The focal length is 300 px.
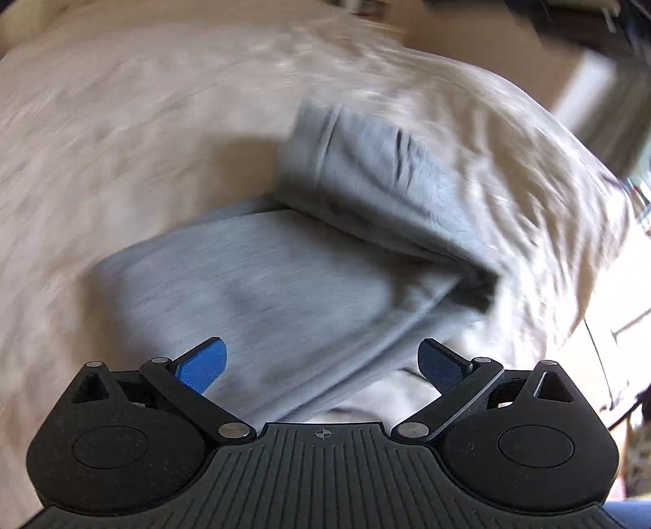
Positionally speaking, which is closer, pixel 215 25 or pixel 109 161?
pixel 109 161

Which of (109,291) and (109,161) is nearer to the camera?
(109,291)

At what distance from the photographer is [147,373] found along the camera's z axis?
0.266 feet

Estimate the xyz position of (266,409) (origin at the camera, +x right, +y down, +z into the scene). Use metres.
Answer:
(-0.036, 0.091, 0.186)

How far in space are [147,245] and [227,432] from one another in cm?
23.7

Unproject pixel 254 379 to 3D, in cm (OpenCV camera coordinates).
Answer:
(-4.6, 7.5, 20.0)

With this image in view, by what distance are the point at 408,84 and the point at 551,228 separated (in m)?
0.439

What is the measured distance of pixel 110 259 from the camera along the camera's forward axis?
22.8 cm

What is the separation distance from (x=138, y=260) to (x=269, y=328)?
0.440 ft

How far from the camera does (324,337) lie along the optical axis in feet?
0.743

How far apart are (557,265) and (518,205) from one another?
115 millimetres

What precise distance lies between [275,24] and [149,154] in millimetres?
844

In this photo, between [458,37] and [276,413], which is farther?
[458,37]

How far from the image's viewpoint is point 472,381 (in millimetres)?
77

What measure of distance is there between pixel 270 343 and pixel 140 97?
0.477 meters

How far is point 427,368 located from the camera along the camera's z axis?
121 millimetres

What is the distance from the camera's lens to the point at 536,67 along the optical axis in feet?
2.882

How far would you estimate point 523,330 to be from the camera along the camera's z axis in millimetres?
288

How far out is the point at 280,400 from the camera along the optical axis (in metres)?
0.190

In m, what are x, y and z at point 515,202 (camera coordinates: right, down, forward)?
(0.316, -0.113, 0.405)

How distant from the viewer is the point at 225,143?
0.350 m

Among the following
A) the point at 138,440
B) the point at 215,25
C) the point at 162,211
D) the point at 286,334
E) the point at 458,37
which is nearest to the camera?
the point at 138,440

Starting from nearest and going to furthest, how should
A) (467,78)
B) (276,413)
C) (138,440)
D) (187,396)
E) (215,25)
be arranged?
(138,440)
(187,396)
(276,413)
(467,78)
(215,25)
